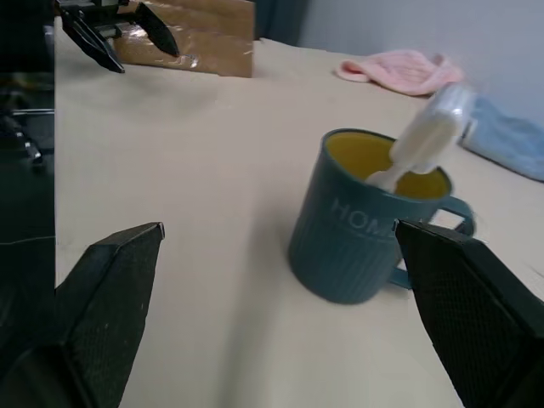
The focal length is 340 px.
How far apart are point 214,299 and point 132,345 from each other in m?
0.14

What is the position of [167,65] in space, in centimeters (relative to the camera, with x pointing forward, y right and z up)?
(49.5, -15.0, 20.2)

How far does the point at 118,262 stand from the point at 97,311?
1.3 centimetres

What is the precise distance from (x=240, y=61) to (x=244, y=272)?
0.41m

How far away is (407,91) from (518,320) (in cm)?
73.3

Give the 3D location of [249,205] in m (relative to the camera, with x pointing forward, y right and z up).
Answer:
(0.286, -0.017, -0.003)

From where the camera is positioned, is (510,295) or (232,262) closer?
(510,295)

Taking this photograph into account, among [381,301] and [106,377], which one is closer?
[106,377]

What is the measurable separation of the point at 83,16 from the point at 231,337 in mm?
347

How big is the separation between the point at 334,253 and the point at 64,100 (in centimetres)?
33.8

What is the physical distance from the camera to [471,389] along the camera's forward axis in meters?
0.07

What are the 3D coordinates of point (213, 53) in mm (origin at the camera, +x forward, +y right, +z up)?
(514, -85, 229)

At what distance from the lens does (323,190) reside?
7.43 inches

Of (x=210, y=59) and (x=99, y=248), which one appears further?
(x=210, y=59)

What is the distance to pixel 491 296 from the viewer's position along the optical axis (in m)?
0.06

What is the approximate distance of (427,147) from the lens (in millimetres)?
160

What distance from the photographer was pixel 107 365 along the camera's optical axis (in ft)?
0.21

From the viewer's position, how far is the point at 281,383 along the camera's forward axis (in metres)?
0.18

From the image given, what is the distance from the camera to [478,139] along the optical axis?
1.673 feet

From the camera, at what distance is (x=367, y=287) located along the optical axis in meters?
0.22

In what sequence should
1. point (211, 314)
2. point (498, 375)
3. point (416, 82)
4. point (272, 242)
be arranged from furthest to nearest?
point (416, 82) > point (272, 242) > point (211, 314) > point (498, 375)

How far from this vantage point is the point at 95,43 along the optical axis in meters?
0.35

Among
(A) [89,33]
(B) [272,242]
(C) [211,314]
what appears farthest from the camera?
(A) [89,33]
